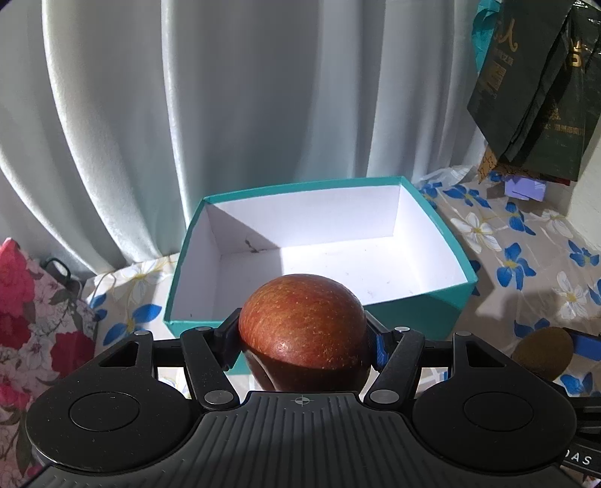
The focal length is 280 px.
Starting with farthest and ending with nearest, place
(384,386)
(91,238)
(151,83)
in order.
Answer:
(91,238) → (151,83) → (384,386)

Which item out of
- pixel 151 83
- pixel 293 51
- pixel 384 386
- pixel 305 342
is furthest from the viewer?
pixel 293 51

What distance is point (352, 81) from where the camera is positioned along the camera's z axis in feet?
1.265

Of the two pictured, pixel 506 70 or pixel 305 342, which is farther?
pixel 506 70

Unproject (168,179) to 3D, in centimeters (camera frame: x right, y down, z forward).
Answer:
(-19.1, -9.9, 36.8)

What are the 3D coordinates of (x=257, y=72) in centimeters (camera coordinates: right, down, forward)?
(-6.0, -24.2, 33.0)

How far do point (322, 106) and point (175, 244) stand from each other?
333 mm

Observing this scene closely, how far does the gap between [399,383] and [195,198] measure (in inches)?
15.33

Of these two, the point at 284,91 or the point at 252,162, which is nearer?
the point at 284,91

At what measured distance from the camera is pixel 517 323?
28.7cm

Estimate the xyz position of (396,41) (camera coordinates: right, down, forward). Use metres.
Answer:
(0.159, -0.342, 0.352)

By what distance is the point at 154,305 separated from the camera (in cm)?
36.6

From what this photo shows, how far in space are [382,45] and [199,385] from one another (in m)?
0.500

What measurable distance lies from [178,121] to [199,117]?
3.0 cm

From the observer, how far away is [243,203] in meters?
0.378

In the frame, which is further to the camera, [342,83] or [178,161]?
[342,83]

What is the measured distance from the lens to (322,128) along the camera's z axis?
43.6cm

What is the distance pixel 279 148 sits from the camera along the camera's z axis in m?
0.429

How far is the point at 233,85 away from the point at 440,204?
42.8 cm

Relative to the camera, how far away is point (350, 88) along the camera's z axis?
0.394m

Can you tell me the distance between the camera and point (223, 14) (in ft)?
0.820

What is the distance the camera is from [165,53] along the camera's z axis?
0.798 feet

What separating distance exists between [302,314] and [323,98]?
39.9 centimetres
